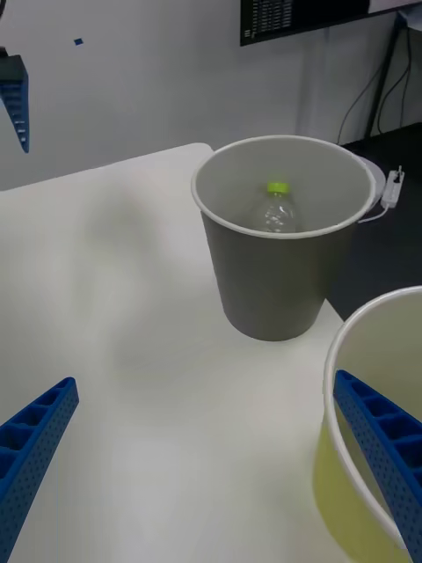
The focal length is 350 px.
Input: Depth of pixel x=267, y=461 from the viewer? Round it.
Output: 41 cm
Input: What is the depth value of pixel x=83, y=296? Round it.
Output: 61 cm
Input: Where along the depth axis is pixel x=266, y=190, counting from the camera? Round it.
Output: 52 cm
